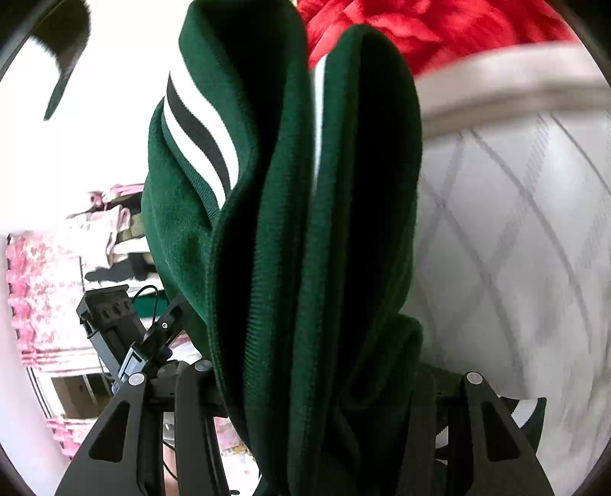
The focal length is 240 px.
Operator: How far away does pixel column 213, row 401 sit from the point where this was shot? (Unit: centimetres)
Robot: 6.4 centimetres.
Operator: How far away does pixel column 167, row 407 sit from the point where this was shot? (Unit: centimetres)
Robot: 6.1 centimetres.
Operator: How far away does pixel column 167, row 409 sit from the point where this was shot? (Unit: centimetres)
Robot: 6.1 centimetres.
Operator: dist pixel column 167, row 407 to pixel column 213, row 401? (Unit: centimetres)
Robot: 1.9 centimetres.
